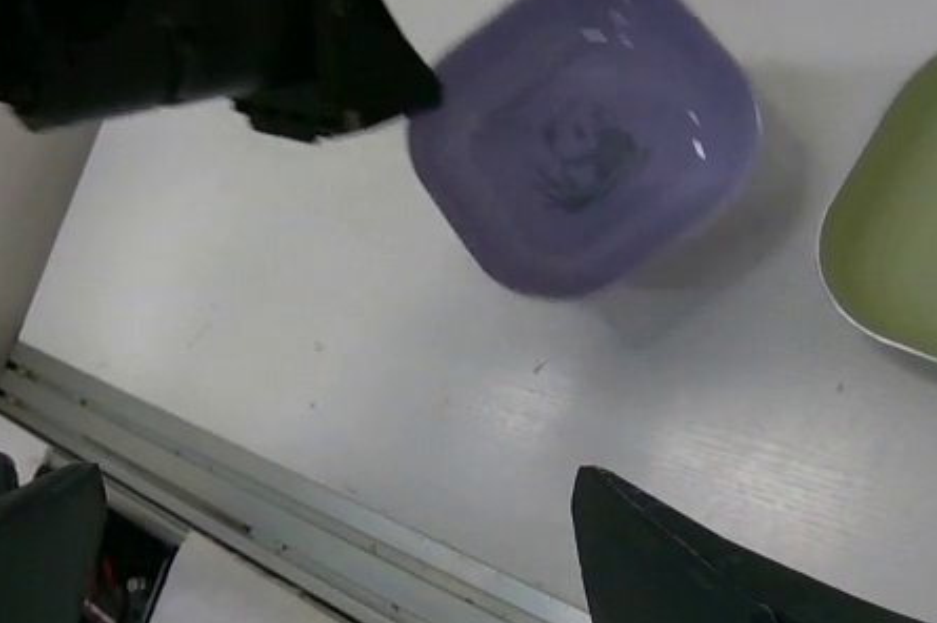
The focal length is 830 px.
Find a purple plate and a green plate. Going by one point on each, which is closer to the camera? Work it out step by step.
Purple plate: at (592, 133), depth ≈ 41.1 cm
Green plate: at (921, 238), depth ≈ 35.0 cm
Comparison: 35.0 < 41.1
Closer to the camera: green plate
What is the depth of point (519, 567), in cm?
42.7
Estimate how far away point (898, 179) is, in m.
0.353
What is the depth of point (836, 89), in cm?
38.8
